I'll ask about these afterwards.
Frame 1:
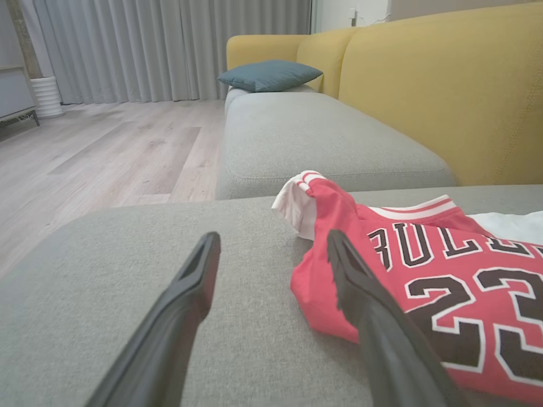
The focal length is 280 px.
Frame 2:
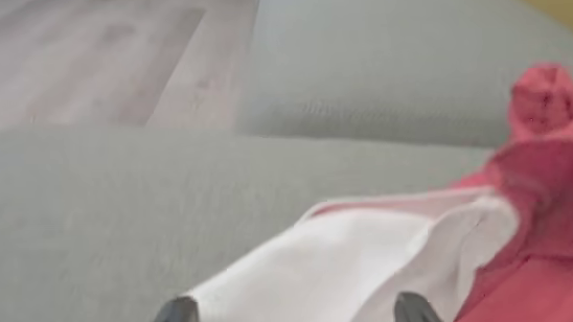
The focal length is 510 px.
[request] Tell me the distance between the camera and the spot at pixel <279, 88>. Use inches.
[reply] Estimated at 25 in.
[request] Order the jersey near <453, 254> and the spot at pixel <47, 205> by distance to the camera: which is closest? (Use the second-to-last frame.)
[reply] The jersey near <453, 254> is closer.
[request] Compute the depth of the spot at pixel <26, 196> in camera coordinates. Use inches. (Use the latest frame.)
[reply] 13 in or so.
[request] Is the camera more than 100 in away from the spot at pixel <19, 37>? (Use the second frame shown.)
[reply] No
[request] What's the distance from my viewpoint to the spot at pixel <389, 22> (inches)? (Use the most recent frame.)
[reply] Around 30 in.
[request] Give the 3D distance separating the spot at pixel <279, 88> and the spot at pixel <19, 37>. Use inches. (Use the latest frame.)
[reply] About 61 in apart.
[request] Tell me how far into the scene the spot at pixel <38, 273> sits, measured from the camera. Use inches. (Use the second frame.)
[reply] 10 in.
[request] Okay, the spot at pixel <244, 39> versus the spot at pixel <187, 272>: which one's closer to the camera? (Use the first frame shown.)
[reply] The spot at pixel <187, 272> is nearer.
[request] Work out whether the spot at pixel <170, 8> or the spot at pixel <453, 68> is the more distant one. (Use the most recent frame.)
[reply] The spot at pixel <170, 8> is the more distant one.
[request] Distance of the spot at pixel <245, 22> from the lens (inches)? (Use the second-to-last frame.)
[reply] Close to 126 in.
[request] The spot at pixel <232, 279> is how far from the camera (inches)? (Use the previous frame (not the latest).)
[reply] About 10 in.
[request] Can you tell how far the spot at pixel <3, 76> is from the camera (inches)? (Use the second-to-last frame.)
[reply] 82 in or so.
